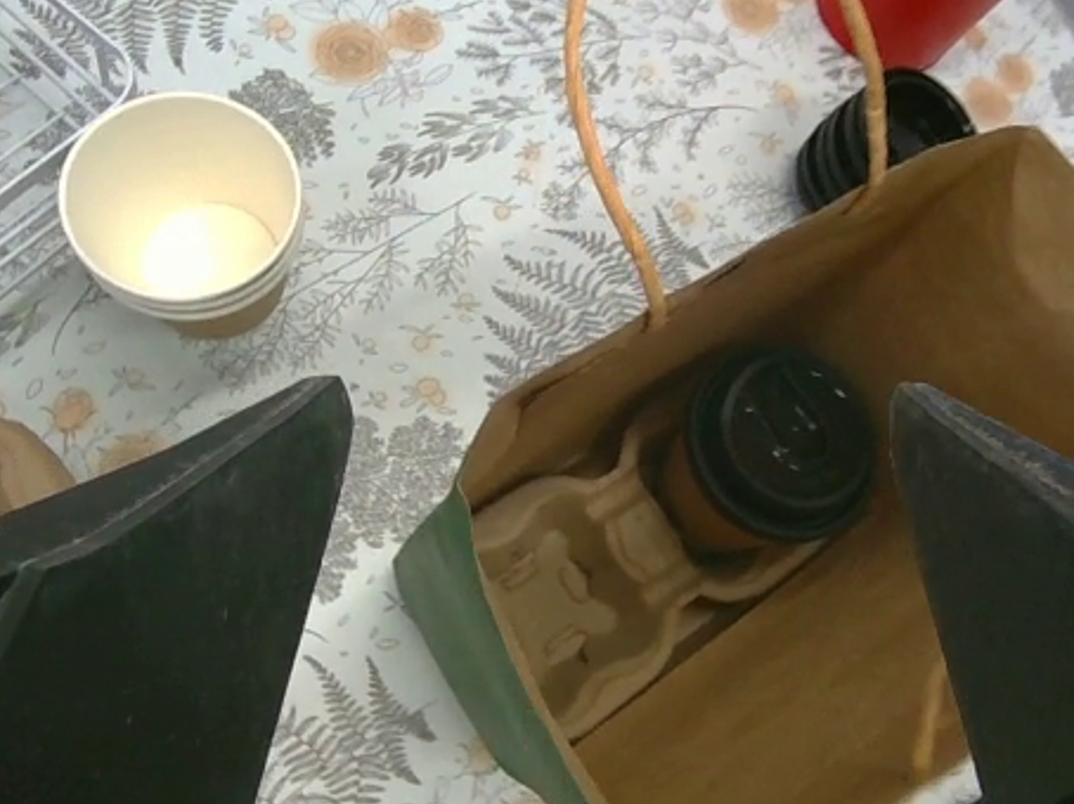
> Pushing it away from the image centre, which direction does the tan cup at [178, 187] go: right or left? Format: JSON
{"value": "left"}
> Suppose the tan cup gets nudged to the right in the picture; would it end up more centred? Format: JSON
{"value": "yes"}
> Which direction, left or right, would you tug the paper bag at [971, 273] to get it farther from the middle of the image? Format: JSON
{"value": "right"}
